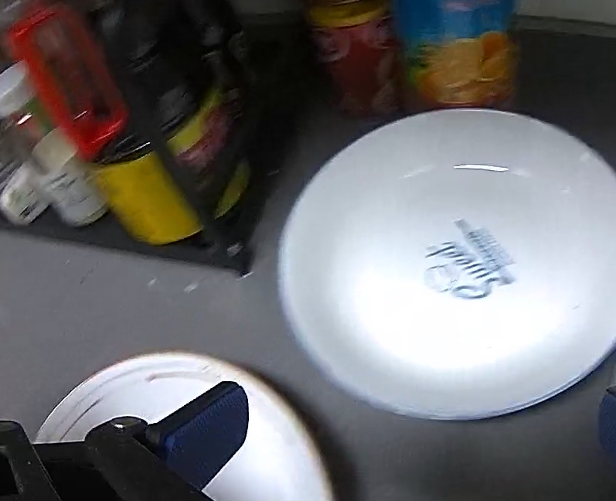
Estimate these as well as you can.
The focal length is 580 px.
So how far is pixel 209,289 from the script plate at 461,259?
16.1 centimetres
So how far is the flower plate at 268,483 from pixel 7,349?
24.8 centimetres
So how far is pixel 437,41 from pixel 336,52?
8.0 centimetres
